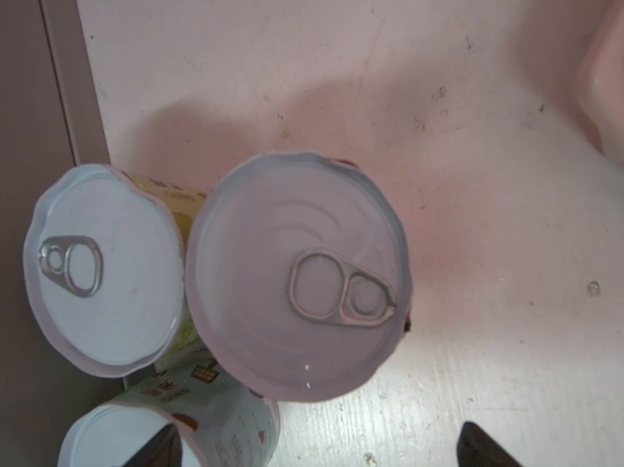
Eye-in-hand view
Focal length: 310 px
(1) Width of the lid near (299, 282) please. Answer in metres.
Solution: Approx. 0.073 m
